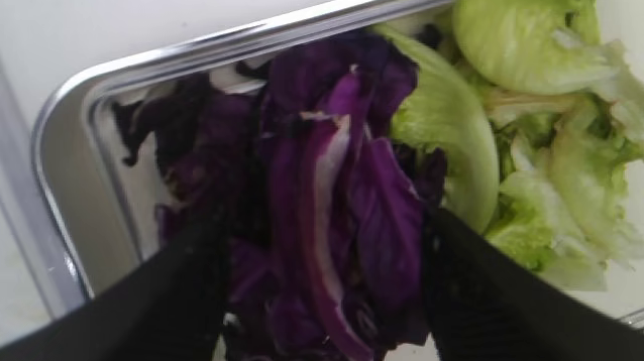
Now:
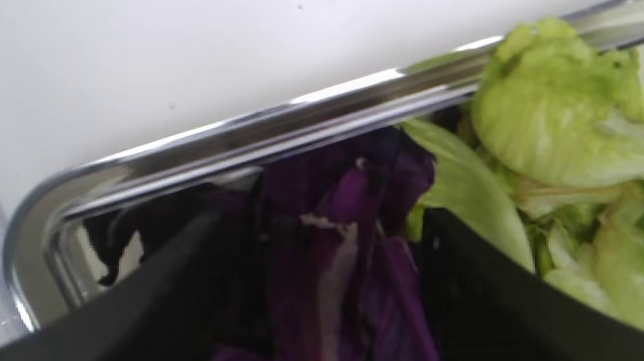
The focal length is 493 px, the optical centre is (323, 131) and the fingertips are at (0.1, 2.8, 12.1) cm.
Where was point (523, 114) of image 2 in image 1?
[495, 17]
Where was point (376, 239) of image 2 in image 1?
[364, 137]
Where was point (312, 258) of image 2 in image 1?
[310, 147]
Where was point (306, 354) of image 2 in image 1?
[300, 235]
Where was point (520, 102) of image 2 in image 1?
[493, 4]
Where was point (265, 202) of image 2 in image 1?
[269, 104]
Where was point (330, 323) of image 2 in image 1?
[322, 202]
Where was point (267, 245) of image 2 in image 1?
[269, 141]
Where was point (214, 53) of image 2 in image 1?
out of view
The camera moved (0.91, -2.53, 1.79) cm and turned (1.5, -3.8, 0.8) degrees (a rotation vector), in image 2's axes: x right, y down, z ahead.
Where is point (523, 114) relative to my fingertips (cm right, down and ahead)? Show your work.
In image 1: (495, 17)
Lens distortion: small
Corrected for the turn = (495, 17) rotated by (-1.5, 3.8, -0.8) degrees = (530, 25)
Parallax in y = 25 - 114 = -89 px
Pixels from centre = 25 - 131 = -106 px
Depth = (focal length * move down - pixels from centre * move ahead) / parallax = (493 * (-2.53) - (-106) * 1.79) / (-89) = (-1247.29 - (-189.74)) / (-89) = -1057.55 / (-89) = 11.9 cm
Right of the camera = (x - centre x) * depth / focal length = (523 - 323) * 11.9 / 493 = 4.8 cm
Down from the camera = (y - centre y) * depth / focal length = (114 - 131) * 11.9 / 493 = -0.4 cm
Offset = (right, down, depth) - fingertips = (4.8, -0.4, 11.9) - (0.1, 2.8, 12.1) = (4.7, -3.2, -0.2) cm
Would the fingertips close on that exact spot? no
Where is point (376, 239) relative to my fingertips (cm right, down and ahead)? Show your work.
In image 1: (364, 137)
Lens distortion: small
Corrected for the turn = (364, 137) rotated by (-1.5, 3.8, -0.8) degrees = (397, 149)
Parallax in y = 149 - 239 = -90 px
Pixels from centre = 149 - 131 = 18 px
Depth = (focal length * move down - pixels from centre * move ahead) / parallax = (493 * (-2.53) - 18 * 1.79) / (-90) = (-1247.29 - 32.22) / (-90) = -1279.51 / (-90) = 14.2 cm
Right of the camera = (x - centre x) * depth / focal length = (376 - 323) * 14.2 / 493 = 1.5 cm
Down from the camera = (y - centre y) * depth / focal length = (239 - 131) * 14.2 / 493 = 3.1 cm
Offset = (right, down, depth) - fingertips = (1.5, 3.1, 14.2) - (0.1, 2.8, 12.1) = (1.4, 0.3, 2.1) cm
Would the fingertips close on that exact spot? no
